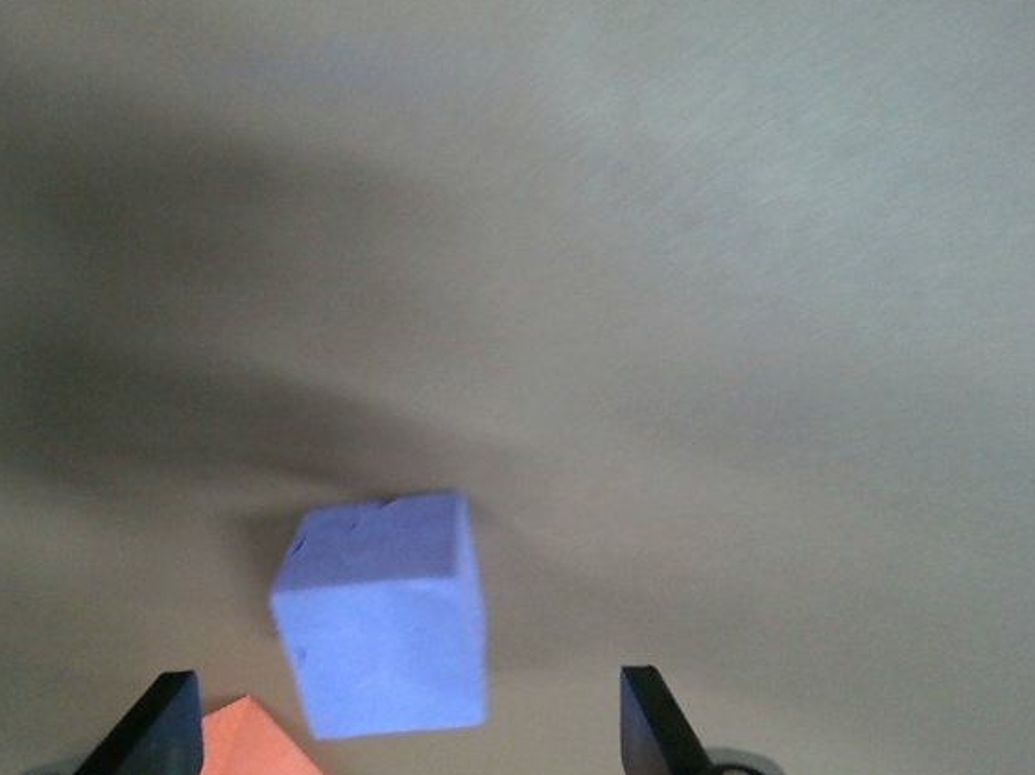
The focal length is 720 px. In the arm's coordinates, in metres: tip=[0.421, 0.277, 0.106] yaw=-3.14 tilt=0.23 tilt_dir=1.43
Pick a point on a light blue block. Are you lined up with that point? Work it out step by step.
Light blue block: at (375, 595)
Spot straight below the gripper: (437, 477)
Gap right in the image ≈ -0.017 m
Gap up in the image ≈ -0.013 m
Image right, in the arm's axes = (cos(yaw), sin(yaw)) = (cos(-3.14), sin(-3.14)) = (-1.000, -0.002)
Image up, in the arm's axes = (-sin(yaw), cos(yaw)) = (0.002, -1.000)
Move = gap right · image right + gap up · image up = -0.017 · (-1.000, -0.002) + (-0.013) · (0.002, -1.000) = (0.017, 0.013) m
Goal = tip + move = (0.421, 0.277) + (0.017, 0.013) = (0.438, 0.290) m
Length of the move = √(0.017² + 0.013²) = 0.021 m
Lined up (within 0.02 m)? 0.021 ≥ 0.02, so no
